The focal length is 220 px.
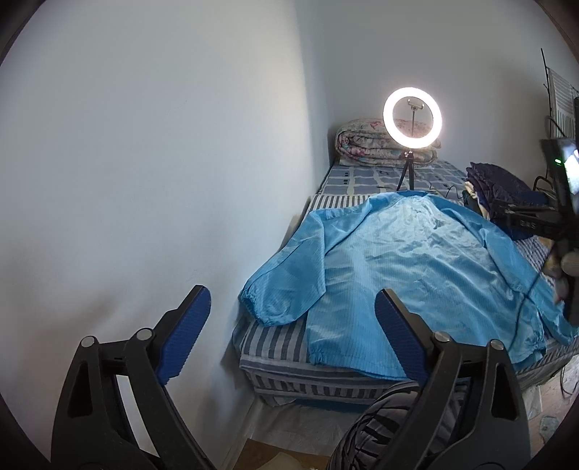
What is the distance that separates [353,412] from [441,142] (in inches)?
78.10

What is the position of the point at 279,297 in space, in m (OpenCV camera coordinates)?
(-0.020, 0.130, 0.424)

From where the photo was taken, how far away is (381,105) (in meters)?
1.511

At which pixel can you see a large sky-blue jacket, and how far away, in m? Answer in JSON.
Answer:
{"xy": [416, 260], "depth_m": 0.459}

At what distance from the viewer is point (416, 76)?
4.230 feet

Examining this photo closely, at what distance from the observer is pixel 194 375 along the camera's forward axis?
0.847ft

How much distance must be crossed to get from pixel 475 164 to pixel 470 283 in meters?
0.542

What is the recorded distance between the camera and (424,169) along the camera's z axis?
1.292m

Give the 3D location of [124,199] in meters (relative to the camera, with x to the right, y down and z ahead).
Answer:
(-0.157, -0.030, 0.169)

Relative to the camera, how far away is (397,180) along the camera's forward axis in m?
1.045

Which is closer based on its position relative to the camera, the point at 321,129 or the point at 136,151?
the point at 136,151

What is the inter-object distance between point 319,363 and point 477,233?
59.4 cm

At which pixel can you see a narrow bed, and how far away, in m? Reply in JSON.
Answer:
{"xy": [275, 364], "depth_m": 0.309}

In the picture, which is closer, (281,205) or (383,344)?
(383,344)

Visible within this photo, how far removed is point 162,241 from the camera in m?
0.224

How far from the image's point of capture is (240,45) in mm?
323

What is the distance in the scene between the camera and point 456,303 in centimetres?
32.3

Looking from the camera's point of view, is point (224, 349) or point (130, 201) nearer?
point (130, 201)

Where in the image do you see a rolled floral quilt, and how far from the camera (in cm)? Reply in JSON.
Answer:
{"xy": [365, 144], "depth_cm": 129.5}

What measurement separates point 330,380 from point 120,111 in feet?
1.431

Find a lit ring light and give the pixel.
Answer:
(413, 118)
